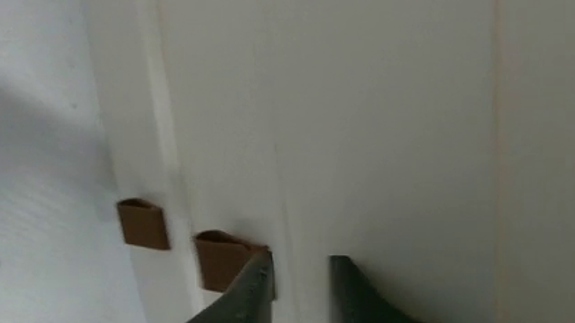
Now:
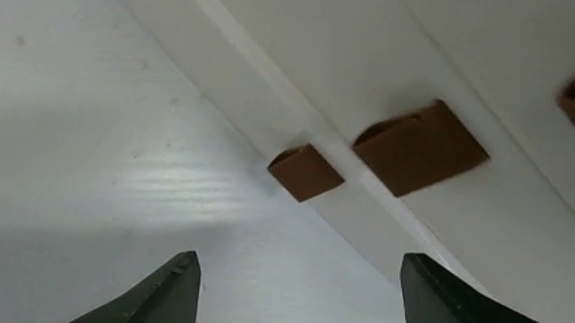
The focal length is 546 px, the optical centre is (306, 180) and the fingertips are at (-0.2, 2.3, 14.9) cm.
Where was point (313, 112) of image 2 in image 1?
[176, 187]
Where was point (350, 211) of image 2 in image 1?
[157, 274]
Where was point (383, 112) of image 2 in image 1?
[230, 228]
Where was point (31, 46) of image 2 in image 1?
out of view
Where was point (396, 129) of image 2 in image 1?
[230, 246]
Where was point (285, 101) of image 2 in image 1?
[161, 166]
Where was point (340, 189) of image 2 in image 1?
[162, 254]
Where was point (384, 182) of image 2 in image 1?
[200, 273]
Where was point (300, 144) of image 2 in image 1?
[154, 202]
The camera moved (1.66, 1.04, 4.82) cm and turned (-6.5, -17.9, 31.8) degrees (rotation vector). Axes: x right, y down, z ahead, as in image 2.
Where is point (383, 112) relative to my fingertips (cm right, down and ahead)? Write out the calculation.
Match in image 1: (230, 228)
Lens distortion: small
Without the rotation = (230, 228) rotated by (6.5, 17.9, -31.8) degrees = (414, 155)
Disparity in y = 155 - 112 = 43 px
Pixels from centre = 155 - 180 = -25 px
Depth = (focal length * move down - pixels from centre * move ahead) / disparity = (546 * 1.04 - (-25) * 4.82) / 43 = (567.84 - (-120.5)) / 43 = 688.34 / 43 = 16.0 cm
Right of the camera = (x - centre x) * depth / focal length = (383 - 306) * 16.0 / 546 = 2.3 cm
Down from the camera = (y - centre y) * depth / focal length = (112 - 180) * 16.0 / 546 = -2.0 cm
Offset = (right, down, depth) - fingertips = (2.3, -2.0, 16.0) - (-0.2, 2.3, 14.9) = (2.5, -4.3, 1.1) cm
Between the fingers? no
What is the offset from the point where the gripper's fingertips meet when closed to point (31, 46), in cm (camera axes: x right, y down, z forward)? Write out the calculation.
Match in image 1: out of view, so can't triangulate
Depth by eye ~ 22.3 cm
Right of the camera ~ -11.4 cm
Down from the camera ~ -5.6 cm
Offset = (right, down, depth) - fingertips = (-11.4, -5.6, 22.3) - (-0.2, 2.3, 14.9) = (-11.2, -7.9, 7.4) cm
Between the fingers? no
